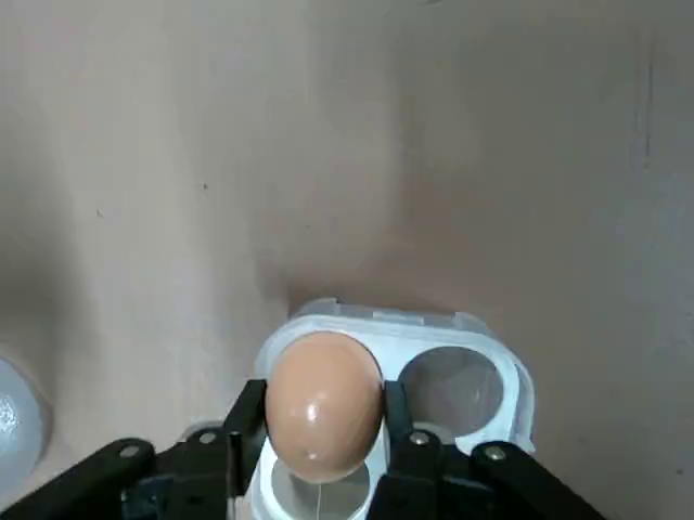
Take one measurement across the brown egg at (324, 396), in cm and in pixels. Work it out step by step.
Physical size: about 4.9 cm
Edge pixels: (324, 332), (324, 482)
Size in the image = 482 - 332 = 150 px
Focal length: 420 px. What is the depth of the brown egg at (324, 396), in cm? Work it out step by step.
Distance = focal length * physical size / size in the image = 420 * 4.9 / 150 = 13.7 cm
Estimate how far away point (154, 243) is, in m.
0.187
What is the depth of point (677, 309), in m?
0.174
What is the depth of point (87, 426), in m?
0.208
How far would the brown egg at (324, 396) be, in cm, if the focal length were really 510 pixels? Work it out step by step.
Distance = focal length * physical size / size in the image = 510 * 4.9 / 150 = 16.7 cm
